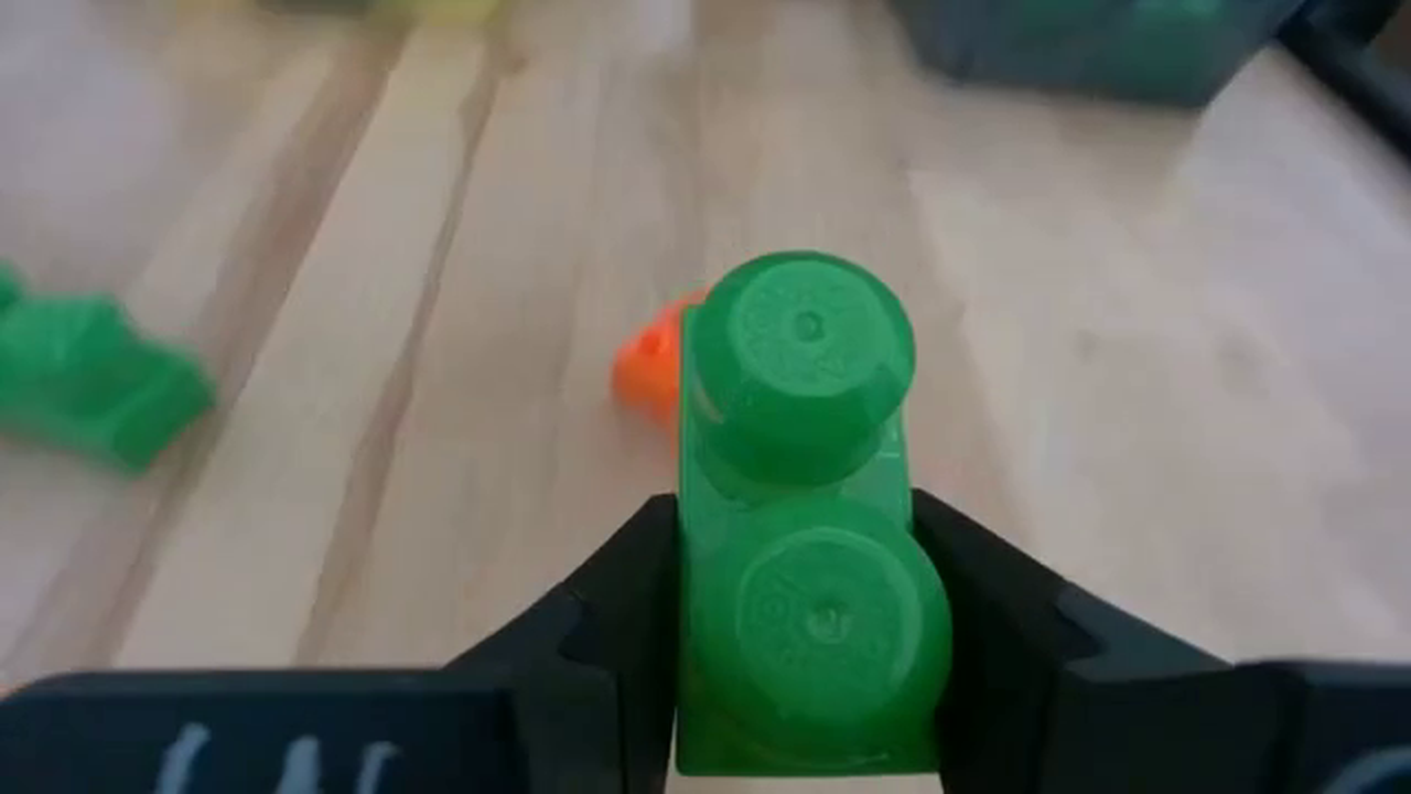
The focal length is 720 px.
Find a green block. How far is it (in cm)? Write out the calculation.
Position in the image: (104, 389)
Endpoints: (69, 447), (116, 302)
Apparent span = √((116 − 69)² + (447 − 302)²) = 152 px
Real span ≈ 3.8 cm
Distance = focal length × real span / apparent span = 720 × 3.8 / 152 = 18.0 cm
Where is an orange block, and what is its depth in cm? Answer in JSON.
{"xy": [649, 356], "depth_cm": 20.6}
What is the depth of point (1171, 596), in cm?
20.1
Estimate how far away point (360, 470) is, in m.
0.194
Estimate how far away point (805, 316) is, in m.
0.081
